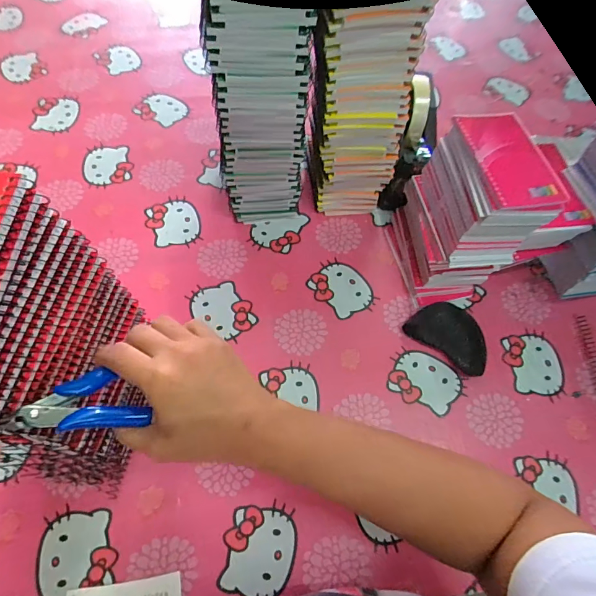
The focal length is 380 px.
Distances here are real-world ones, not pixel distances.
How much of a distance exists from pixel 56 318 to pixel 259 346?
0.831 feet

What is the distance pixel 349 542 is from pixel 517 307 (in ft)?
1.211

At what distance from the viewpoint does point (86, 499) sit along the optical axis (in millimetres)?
402

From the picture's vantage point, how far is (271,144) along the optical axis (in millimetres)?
447

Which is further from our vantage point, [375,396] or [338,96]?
[375,396]

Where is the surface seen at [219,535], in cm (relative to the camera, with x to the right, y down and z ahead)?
(-8.1, 24.6, 39.5)

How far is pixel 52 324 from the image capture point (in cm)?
25.8

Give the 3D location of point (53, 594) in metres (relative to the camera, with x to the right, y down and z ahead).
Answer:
(-0.234, 0.284, 0.366)

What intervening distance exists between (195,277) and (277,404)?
30.1 centimetres

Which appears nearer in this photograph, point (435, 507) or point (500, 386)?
point (435, 507)

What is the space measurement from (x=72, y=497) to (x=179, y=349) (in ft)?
0.918

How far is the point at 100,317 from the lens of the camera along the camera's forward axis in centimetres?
31.4

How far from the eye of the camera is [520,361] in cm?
49.2

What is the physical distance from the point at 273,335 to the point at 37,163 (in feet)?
1.500

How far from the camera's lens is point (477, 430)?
454mm

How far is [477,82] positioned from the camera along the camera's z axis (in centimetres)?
74.4

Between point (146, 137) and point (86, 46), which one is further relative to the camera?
point (86, 46)

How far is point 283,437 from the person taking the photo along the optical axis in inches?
10.08

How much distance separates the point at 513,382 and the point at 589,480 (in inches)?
5.03

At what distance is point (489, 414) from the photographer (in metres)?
0.465

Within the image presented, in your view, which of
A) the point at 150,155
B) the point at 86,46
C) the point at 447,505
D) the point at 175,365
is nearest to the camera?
the point at 175,365

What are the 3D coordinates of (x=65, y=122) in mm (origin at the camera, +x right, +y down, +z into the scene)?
(-381, -288, 627)

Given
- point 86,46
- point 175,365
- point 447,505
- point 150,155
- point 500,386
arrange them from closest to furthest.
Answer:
point 175,365, point 447,505, point 500,386, point 150,155, point 86,46
